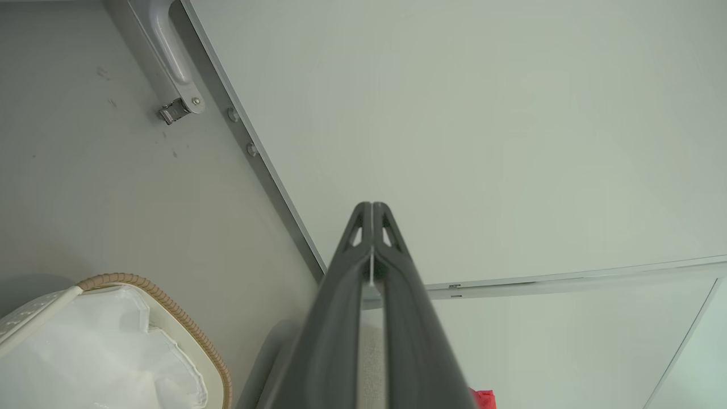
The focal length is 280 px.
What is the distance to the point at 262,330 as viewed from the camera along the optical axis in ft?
2.32

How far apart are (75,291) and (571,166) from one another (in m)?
0.84

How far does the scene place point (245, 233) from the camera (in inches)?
27.86

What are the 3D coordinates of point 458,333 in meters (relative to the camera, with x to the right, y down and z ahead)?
(0.349, 0.512, 1.021)

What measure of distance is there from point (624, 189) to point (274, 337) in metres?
0.94

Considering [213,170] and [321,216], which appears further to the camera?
[321,216]

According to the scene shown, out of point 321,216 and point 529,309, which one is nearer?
point 321,216

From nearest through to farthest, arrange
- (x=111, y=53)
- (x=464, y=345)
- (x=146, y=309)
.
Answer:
(x=146, y=309) → (x=111, y=53) → (x=464, y=345)

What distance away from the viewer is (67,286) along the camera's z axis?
0.36m

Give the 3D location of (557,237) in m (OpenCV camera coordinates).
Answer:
(0.514, 0.110, 0.728)

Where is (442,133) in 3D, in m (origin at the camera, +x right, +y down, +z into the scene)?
(0.175, -0.138, 0.617)

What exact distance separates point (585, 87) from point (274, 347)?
92.9cm

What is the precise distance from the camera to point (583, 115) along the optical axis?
0.54m

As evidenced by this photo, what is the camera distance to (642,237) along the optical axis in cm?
68.6

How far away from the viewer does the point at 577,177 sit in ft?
2.04

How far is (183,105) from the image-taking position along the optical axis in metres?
0.52

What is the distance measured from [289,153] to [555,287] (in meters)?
0.87

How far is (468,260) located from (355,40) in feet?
2.15

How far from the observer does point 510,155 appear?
0.62 metres

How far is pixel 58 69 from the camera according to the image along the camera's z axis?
1.254ft

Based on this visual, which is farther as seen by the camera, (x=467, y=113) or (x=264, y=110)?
(x=264, y=110)

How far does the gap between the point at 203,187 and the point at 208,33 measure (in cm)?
32.5

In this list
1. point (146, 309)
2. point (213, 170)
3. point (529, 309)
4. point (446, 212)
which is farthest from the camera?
point (529, 309)
